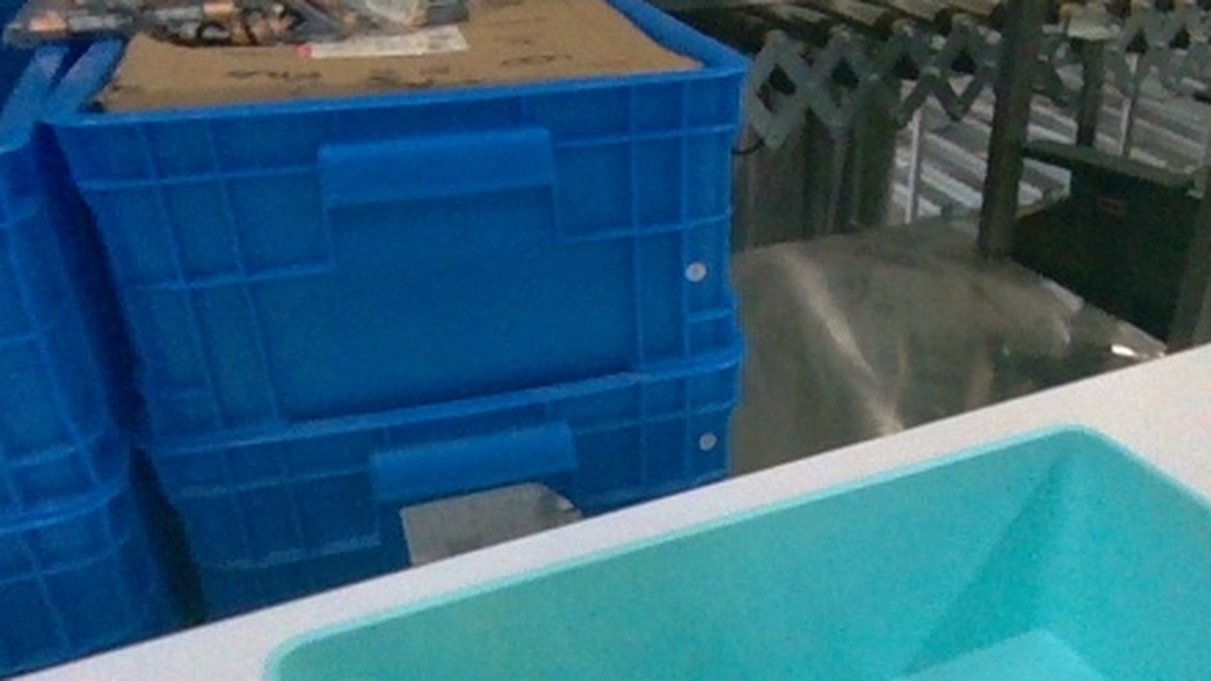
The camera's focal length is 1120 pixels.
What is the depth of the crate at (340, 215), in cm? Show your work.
Physical span ≈ 29.2 cm
Endpoints: (108, 249), (728, 161)
Span in the image = √((728 − 108)² + (249 − 161)²) = 626 px
Depth = focal length × physical span ÷ span in the image = 1120 × 29.2 ÷ 626 = 52.2 cm
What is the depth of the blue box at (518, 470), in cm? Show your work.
Physical span ≈ 29.3 cm
Endpoints: (186, 530), (726, 433)
Span in the image = √((726 − 186)² + (530 − 433)²) = 549 px
Depth = focal length × physical span ÷ span in the image = 1120 × 29.3 ÷ 549 = 59.8 cm
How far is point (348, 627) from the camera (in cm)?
33.8
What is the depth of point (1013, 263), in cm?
159.2
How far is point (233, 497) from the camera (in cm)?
55.9
